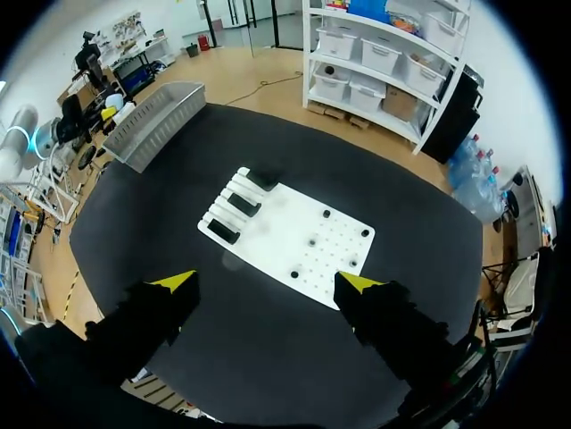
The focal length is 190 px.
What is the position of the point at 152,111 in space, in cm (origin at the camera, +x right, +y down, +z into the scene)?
(-45.4, -36.2, 52.6)

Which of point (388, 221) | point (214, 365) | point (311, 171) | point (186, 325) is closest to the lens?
point (214, 365)

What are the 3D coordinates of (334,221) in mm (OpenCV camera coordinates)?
(106, 22, 323)

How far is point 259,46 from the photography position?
2504 mm

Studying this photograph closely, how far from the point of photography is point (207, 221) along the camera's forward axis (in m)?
0.34

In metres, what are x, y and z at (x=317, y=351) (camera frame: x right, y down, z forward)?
(0.070, 0.232, 0.235)

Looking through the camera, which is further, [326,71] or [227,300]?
[326,71]

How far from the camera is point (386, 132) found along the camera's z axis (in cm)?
142.2

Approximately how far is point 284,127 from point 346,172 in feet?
0.63

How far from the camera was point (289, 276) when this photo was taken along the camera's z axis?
0.29 metres

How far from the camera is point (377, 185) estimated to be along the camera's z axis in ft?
1.16

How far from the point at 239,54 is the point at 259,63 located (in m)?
0.68

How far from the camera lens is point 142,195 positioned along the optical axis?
387mm

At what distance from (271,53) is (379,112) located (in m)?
2.23

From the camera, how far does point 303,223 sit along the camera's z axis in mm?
326

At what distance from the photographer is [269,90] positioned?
1.78 meters

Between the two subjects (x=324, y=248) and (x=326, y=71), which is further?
(x=326, y=71)

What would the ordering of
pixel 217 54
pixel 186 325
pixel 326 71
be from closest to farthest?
pixel 186 325
pixel 326 71
pixel 217 54

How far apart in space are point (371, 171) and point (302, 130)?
7.60 inches

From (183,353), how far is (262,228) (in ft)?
0.94

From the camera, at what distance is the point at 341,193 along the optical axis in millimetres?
352

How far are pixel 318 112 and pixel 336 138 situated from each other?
1.36 m

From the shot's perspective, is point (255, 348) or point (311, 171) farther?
point (311, 171)
